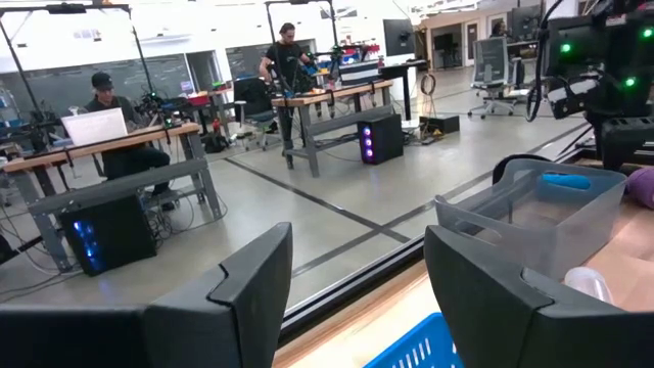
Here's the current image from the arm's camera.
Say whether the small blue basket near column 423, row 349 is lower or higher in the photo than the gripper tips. lower
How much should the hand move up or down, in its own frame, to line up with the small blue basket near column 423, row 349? 5.5 in down
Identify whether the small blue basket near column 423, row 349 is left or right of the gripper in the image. right
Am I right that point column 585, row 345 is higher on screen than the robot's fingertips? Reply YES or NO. NO
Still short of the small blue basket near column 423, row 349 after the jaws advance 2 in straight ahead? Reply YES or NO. YES
